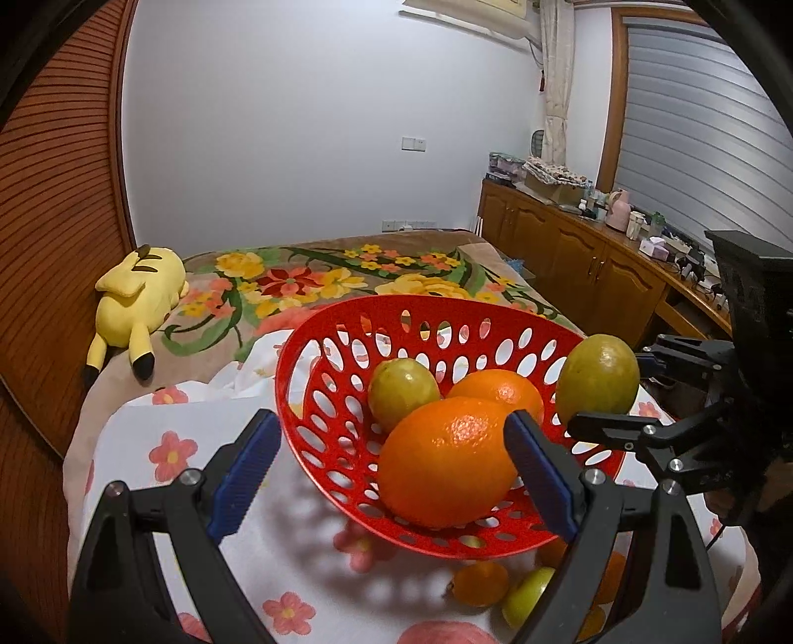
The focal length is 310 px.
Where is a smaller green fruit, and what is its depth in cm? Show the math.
Pixel: (402, 392)
Endpoints: (369, 408), (427, 369)
Size in pixels = √((427 − 369)² + (408 − 369)²) = 70 px
Physical size ≈ 5.6 cm
Depth = focal length × physical size ÷ size in pixels = 310 × 5.6 ÷ 70 = 24.8 cm
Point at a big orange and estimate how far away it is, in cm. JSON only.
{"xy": [446, 461], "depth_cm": 14.0}
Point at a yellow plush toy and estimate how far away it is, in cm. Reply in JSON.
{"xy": [134, 302], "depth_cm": 57.1}
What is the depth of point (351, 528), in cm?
18.9
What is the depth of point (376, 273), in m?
1.110
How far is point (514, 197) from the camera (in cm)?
176.4
